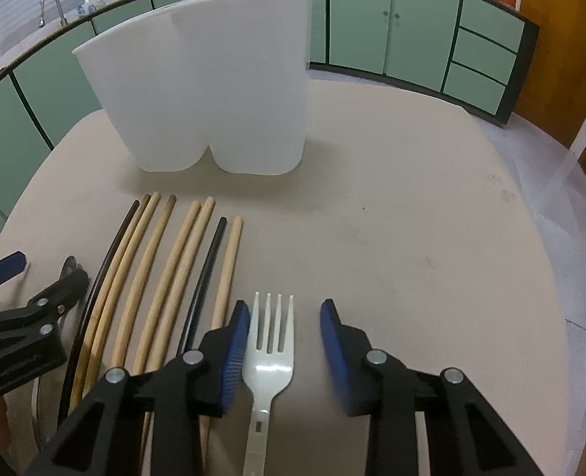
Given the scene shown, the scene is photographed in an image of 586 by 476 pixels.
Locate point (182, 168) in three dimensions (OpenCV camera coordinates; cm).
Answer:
(-8.7, -5.5, 18.8)

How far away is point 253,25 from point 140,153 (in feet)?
0.45

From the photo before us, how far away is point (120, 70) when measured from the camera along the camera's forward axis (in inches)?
4.32

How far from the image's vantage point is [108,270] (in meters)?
0.14

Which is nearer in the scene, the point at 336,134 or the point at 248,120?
the point at 248,120

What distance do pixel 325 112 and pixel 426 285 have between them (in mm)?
177

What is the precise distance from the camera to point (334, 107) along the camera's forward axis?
0.23 m

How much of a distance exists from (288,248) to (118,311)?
0.11 metres

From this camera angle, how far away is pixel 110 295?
0.13m

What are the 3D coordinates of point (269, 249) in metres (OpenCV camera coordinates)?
(-0.013, 0.006, 0.147)

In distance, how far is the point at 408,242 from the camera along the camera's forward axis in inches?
5.74

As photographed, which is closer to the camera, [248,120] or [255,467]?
[255,467]

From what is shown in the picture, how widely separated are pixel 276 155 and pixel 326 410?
0.499 ft

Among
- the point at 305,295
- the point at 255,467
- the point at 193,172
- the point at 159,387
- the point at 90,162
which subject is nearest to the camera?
the point at 159,387

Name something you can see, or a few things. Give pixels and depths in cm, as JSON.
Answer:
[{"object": "white plastic fork", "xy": [268, 350], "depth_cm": 11.4}, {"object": "white two-compartment holder", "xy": [215, 84], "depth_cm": 12.6}]

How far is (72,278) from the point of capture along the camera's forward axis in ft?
0.38

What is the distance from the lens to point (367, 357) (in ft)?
0.25

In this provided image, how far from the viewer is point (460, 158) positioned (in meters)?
0.19
